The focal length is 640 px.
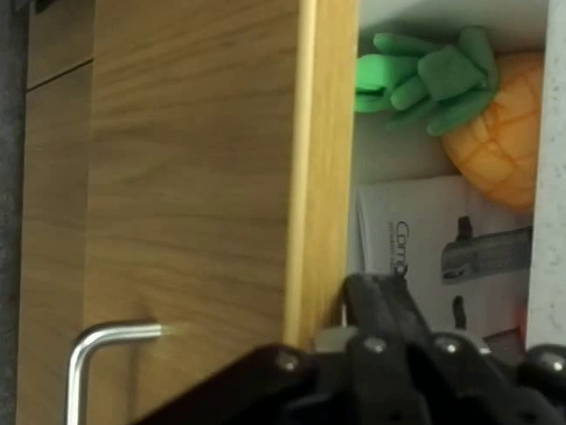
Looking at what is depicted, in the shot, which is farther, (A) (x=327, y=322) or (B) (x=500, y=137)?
(B) (x=500, y=137)

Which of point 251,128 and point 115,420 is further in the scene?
point 115,420

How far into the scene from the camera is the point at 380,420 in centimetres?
9.6

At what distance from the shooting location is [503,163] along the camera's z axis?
1.190ft

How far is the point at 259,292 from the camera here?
171 millimetres

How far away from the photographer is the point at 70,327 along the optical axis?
623mm

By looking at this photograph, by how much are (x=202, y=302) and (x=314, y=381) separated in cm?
7.8

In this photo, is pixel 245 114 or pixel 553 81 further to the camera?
pixel 553 81

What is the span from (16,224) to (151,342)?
743 millimetres

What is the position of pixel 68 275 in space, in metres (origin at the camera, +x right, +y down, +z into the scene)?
(-0.218, 0.064, 0.633)

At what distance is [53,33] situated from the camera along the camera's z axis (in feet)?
2.312

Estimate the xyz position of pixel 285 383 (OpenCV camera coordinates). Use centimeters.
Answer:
(0.0, 3.1, 11.3)

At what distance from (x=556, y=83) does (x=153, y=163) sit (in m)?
0.135

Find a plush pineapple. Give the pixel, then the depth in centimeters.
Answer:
[498,133], 35.5 centimeters

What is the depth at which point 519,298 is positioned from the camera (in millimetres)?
434

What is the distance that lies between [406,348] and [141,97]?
0.145 metres

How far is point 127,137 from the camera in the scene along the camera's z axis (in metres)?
0.240

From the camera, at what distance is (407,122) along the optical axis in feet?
1.125
